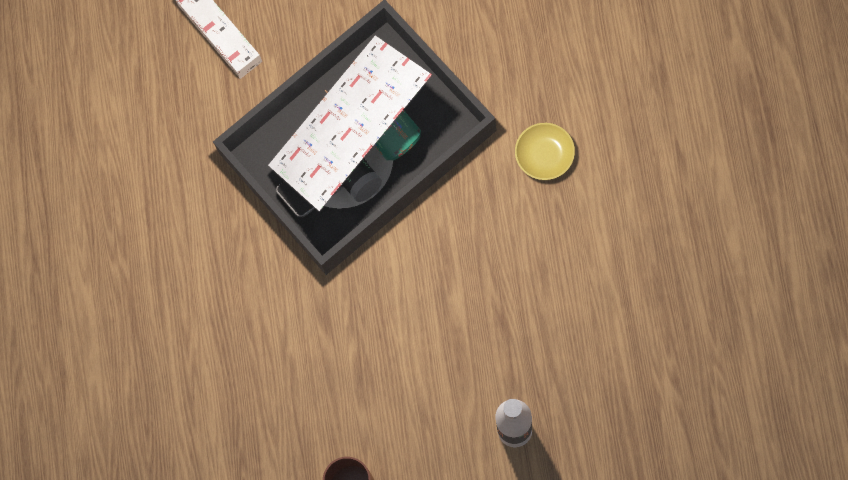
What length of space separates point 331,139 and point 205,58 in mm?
345

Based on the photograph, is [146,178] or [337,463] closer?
[337,463]

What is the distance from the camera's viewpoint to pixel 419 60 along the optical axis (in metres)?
3.494

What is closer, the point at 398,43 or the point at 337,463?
the point at 337,463

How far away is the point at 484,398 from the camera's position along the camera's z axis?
3336 millimetres

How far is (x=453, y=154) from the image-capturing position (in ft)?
11.077

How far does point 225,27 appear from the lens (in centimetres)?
349.5

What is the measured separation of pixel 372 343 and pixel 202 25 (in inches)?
26.03

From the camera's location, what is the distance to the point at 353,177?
3357mm

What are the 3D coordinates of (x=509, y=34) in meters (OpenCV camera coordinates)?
(0.155, -0.372, 3.499)

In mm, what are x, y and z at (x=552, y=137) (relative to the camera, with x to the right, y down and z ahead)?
(229, -183, 3440)

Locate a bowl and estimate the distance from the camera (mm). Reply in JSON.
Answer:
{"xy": [544, 151], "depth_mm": 3436}

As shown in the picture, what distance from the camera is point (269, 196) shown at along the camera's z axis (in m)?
3.372

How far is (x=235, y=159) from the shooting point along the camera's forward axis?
3393mm

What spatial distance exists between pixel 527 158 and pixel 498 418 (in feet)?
1.685

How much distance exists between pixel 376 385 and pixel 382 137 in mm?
431

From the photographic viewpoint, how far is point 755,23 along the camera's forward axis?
347.5cm
